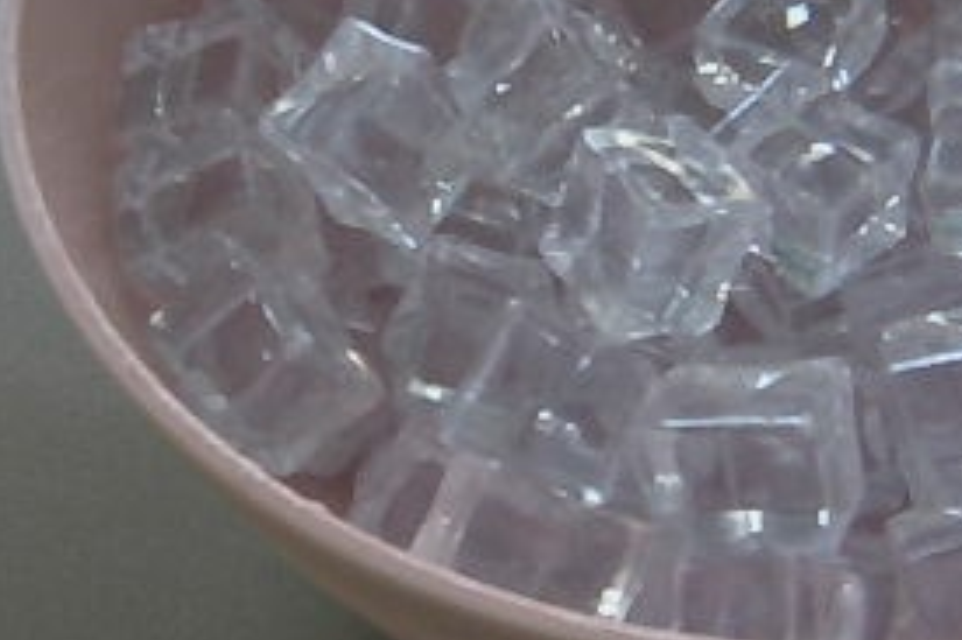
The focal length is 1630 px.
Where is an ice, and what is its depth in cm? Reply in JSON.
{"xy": [365, 113], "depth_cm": 23.3}
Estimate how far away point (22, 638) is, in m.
0.271
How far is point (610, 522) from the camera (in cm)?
19.8
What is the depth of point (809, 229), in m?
0.227
